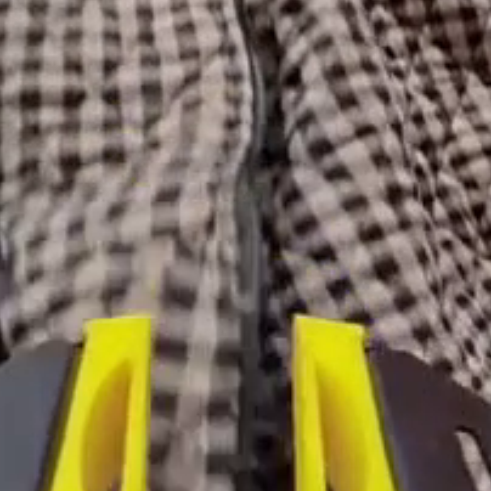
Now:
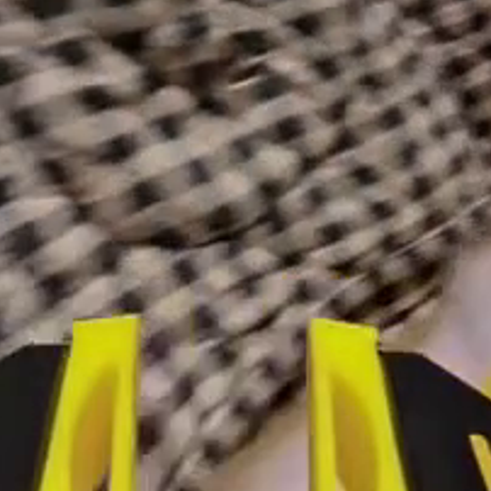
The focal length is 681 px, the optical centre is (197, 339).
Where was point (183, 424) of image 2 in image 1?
out of view
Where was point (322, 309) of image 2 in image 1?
out of view
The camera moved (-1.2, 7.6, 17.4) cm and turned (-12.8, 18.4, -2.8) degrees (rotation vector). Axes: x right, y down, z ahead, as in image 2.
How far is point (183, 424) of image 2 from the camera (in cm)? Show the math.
Same point in image 1: out of view, so can't triangulate
Depth ≈ 26.6 cm
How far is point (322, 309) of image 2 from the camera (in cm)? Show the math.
Same point in image 1: out of view, so can't triangulate
Depth ≈ 30.8 cm
